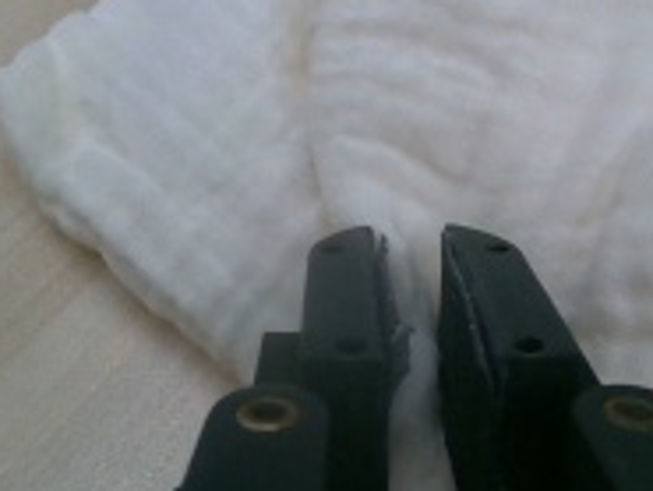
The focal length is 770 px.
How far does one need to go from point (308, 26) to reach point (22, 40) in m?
0.057

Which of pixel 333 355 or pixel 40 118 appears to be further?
pixel 40 118

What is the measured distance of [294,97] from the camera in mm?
118

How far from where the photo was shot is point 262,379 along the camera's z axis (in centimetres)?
7.6

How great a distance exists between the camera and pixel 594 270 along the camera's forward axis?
98mm

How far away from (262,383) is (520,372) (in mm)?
25

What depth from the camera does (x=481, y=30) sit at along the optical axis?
11.5 centimetres

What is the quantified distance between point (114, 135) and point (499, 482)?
7.0cm

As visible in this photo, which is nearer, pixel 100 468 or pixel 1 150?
pixel 100 468

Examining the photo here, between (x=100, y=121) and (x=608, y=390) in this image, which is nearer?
(x=608, y=390)

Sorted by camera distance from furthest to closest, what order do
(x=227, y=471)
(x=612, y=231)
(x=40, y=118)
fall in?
(x=40, y=118)
(x=612, y=231)
(x=227, y=471)

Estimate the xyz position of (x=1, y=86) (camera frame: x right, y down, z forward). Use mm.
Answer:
(-56, -27, 132)

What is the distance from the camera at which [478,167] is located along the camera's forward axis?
10.4 centimetres

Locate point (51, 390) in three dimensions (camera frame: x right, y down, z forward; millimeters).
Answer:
(-40, 21, 113)

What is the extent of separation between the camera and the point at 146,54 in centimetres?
11.8

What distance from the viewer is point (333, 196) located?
10.3 centimetres

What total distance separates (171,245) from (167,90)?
0.027 m

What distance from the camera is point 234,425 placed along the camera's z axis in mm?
65

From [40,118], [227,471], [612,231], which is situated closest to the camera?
[227,471]

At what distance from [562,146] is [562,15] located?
0.025 meters

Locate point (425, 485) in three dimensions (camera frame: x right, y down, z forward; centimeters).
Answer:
(1.1, 2.7, 8.6)

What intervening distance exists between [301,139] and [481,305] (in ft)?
0.146

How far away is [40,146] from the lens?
4.60 inches
